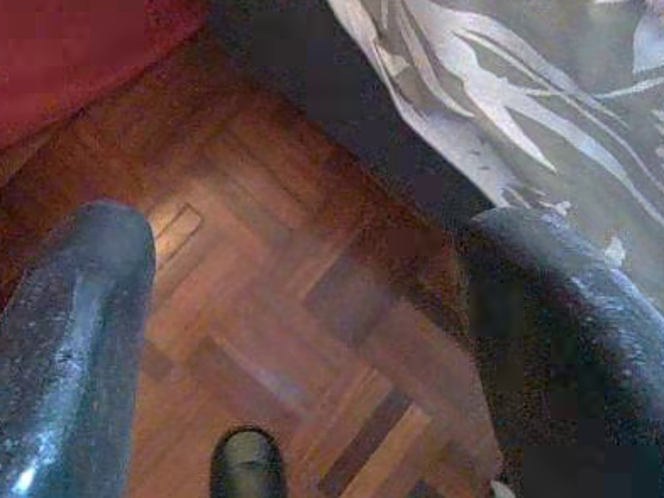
<question>Depth to the wooden floor at x=270, y=319, please. Use inches. Answer in a sentence.</question>
<answer>The estimated depth of the wooden floor at x=270, y=319 from the camera is 26.6 in.</answer>
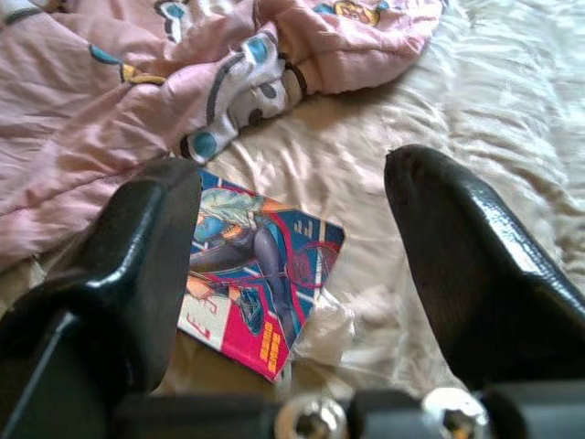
<question>Depth to the comic book at x=259, y=284, please. Use inches. Answer in a sentence.</question>
<answer>The estimated depth of the comic book at x=259, y=284 from the camera is 12.8 in.</answer>
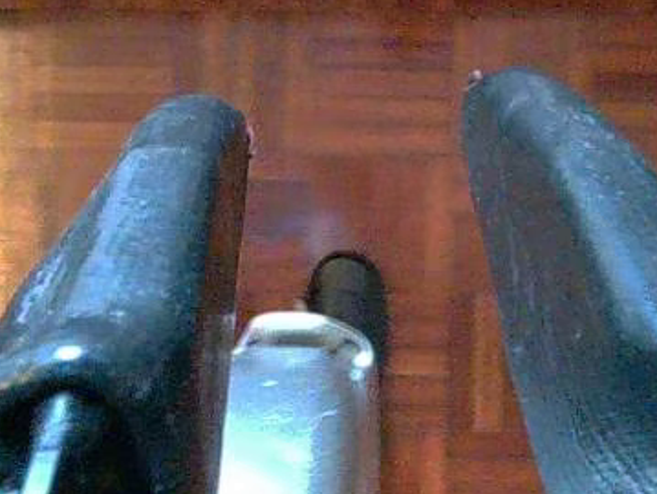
<question>Depth to the point at x=17, y=59, please. Use inches. Answer in a sentence.</question>
<answer>The estimated depth of the point at x=17, y=59 from the camera is 26.1 in.</answer>
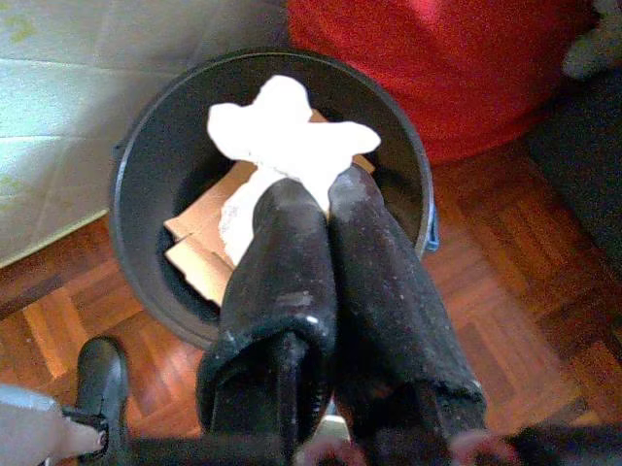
<question>Depth to the point at x=176, y=160, please. Use inches. Answer in a sentence.</question>
<answer>The estimated depth of the point at x=176, y=160 from the camera is 16.8 in.</answer>
